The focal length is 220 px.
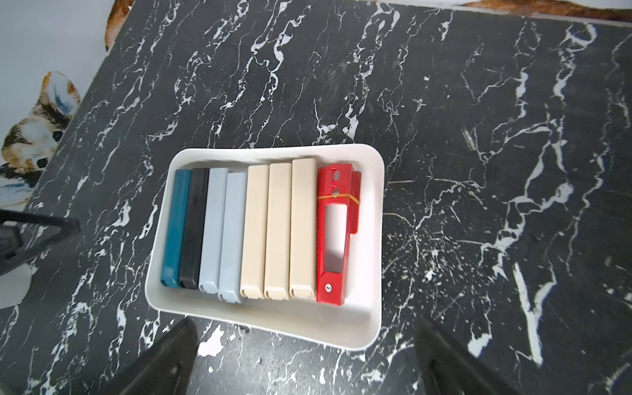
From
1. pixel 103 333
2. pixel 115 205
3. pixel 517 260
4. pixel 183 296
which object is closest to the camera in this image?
pixel 517 260

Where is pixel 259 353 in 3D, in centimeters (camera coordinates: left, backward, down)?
(6.6, -25.7, 16.9)

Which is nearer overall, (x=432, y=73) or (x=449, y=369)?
(x=449, y=369)

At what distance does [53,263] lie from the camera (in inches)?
13.96

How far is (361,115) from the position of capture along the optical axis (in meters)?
0.294

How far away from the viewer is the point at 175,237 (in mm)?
270

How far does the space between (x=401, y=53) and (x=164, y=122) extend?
37.7 cm

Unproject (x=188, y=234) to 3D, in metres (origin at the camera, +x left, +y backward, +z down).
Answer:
(0.156, -0.270, 0.042)

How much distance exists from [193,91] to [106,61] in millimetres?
247

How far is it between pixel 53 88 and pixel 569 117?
2.662 ft

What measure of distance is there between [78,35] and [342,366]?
0.693 m

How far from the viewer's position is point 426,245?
24.4 centimetres

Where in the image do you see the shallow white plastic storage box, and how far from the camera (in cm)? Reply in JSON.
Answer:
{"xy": [272, 320], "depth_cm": 24.0}

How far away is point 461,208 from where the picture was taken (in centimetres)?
24.5

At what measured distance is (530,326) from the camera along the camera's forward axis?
0.211 m

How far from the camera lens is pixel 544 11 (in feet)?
0.904

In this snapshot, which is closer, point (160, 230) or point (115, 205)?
point (160, 230)

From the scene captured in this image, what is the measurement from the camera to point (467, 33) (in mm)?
288
